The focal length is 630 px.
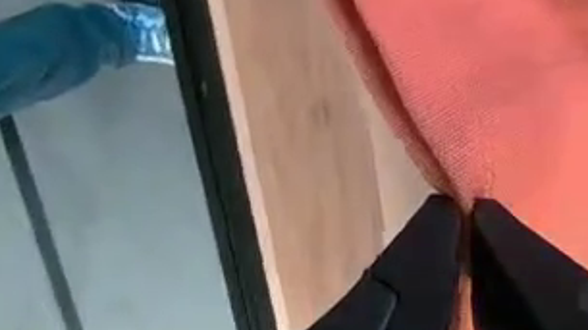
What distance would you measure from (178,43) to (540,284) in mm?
165

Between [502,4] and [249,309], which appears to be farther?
[249,309]

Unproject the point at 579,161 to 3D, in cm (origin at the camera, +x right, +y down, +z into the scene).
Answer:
(5.8, -0.1, 12.1)

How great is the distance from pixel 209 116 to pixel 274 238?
0.05m

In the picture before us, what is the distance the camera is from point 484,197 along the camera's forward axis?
0.10m

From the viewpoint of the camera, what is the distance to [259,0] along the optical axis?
18.8 cm

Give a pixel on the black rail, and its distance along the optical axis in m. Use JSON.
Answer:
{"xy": [205, 155], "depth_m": 0.224}

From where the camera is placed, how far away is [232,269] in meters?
0.24

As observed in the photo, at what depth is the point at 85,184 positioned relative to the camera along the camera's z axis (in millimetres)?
1640

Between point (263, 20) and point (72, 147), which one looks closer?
point (263, 20)

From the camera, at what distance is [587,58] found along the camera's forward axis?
125 millimetres

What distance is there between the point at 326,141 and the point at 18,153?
1712 millimetres

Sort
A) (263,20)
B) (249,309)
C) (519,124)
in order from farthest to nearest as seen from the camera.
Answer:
(249,309) → (263,20) → (519,124)

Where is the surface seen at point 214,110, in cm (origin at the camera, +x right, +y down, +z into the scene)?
(-2.5, -1.8, 21.4)

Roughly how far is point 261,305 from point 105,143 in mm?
1378

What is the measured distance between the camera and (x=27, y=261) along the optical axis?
6.264ft

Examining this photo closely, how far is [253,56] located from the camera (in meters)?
0.20

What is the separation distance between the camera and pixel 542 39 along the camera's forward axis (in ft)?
0.41
